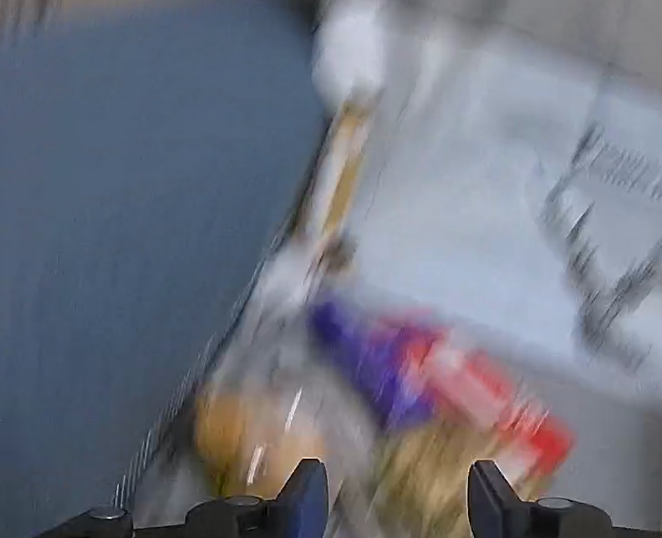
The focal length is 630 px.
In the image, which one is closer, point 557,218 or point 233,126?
point 233,126

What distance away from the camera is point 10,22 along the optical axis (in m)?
0.697

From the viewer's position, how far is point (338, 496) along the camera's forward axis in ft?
0.902

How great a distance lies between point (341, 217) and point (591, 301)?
0.229 metres

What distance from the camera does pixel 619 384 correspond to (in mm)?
416

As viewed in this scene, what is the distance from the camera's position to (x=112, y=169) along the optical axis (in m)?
0.215

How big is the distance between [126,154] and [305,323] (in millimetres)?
200

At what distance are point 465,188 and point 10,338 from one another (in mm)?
446

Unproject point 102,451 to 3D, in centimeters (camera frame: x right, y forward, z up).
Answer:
(-8.7, 21.4, -6.6)

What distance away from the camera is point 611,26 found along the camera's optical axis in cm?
49.6

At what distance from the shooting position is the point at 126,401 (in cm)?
23.0

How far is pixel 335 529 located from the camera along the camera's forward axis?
0.265 metres

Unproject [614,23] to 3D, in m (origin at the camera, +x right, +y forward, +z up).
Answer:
(0.252, 0.495, 0.231)

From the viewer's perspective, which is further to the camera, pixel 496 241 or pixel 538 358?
pixel 496 241

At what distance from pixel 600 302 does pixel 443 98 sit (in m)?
0.228

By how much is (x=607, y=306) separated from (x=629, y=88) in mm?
202

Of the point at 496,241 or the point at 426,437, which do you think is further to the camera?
the point at 496,241

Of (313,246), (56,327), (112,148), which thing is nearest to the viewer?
(56,327)

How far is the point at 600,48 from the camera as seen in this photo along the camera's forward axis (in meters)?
0.503

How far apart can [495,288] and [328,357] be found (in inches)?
7.28

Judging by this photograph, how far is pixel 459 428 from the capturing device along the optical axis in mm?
297

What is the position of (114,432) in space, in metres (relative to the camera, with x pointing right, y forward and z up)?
(-0.084, 0.222, -0.060)

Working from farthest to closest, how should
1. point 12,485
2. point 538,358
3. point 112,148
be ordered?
point 538,358, point 112,148, point 12,485
